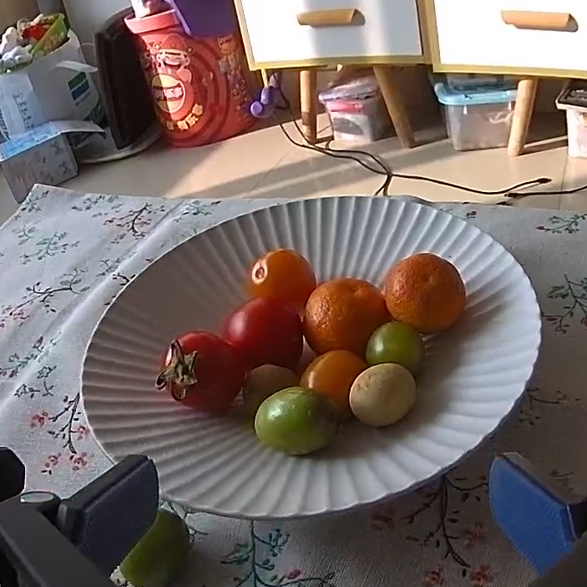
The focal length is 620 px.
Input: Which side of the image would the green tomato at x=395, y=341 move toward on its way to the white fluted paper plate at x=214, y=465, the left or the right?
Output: Left.
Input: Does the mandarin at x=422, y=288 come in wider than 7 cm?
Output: No.
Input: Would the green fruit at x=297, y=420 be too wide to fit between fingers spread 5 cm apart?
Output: No.
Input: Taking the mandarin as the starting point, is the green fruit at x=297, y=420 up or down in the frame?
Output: Down.
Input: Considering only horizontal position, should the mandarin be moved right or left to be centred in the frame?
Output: Left.
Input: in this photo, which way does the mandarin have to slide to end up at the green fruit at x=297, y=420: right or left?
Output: Left.
